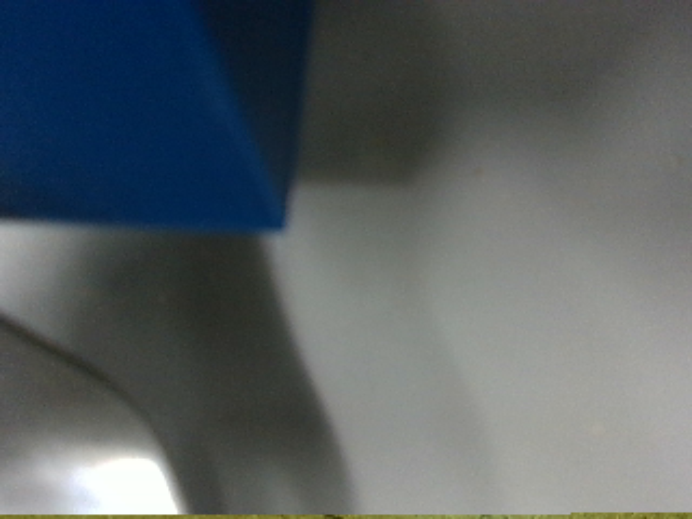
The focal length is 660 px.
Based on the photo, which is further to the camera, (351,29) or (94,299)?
(94,299)

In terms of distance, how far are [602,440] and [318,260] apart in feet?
0.495

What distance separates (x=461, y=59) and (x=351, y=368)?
0.145m

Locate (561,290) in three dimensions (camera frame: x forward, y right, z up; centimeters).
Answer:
(28.6, 8.8, -1.5)

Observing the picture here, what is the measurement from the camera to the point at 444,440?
0.311m

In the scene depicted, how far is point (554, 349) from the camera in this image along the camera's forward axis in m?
0.293

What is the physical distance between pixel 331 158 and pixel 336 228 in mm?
31

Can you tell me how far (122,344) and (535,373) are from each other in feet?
0.640

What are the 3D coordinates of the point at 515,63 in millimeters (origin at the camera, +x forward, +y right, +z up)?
(266, 64, 77)

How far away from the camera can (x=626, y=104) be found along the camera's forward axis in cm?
26.4

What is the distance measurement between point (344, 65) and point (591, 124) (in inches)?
4.06

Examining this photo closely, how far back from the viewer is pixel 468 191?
28.1 centimetres

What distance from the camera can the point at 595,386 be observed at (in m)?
0.294

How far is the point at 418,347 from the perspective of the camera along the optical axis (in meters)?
0.302

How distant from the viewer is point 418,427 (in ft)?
1.021

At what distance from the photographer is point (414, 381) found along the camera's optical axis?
0.306m

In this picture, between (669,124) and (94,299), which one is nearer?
(669,124)

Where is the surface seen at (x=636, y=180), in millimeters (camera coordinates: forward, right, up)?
(270, 114, 31)

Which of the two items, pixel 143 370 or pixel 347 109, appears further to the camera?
pixel 143 370

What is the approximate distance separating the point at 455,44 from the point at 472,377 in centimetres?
14.5

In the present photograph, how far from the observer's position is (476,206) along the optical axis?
0.282m
